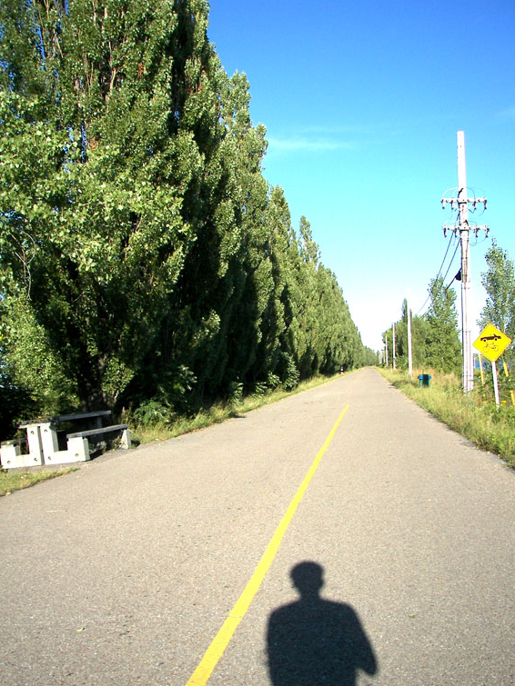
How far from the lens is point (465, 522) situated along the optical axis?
633cm

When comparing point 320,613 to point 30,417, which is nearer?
point 320,613

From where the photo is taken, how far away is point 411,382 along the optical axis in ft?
140

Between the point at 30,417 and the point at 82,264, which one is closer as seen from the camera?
the point at 82,264

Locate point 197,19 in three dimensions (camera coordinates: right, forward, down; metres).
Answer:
(-1.89, 18.34, -10.29)

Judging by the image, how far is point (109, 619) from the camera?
161 inches

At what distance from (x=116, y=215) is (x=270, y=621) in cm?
825

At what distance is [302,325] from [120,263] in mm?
31770

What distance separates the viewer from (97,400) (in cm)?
1467

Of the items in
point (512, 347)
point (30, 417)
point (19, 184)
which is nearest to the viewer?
point (19, 184)

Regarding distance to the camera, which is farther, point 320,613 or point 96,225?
point 96,225

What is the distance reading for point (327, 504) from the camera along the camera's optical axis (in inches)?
286

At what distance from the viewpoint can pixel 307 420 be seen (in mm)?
19167

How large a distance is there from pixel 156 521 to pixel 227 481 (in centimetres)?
244

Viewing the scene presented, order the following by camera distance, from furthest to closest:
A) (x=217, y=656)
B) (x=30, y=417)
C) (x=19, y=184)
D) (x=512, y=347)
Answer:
1. (x=512, y=347)
2. (x=30, y=417)
3. (x=19, y=184)
4. (x=217, y=656)

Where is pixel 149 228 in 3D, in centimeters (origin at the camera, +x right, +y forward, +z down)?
(-241, 1291, -256)

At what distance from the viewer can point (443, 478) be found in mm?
8869

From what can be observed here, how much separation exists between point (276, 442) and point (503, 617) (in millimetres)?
9631

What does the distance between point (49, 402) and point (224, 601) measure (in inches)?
504

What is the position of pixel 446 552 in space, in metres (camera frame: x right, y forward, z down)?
(1.74, 5.33, 1.94)

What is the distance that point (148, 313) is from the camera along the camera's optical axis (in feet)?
47.8

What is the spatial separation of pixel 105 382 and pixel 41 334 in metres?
1.90

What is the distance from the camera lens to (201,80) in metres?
18.1
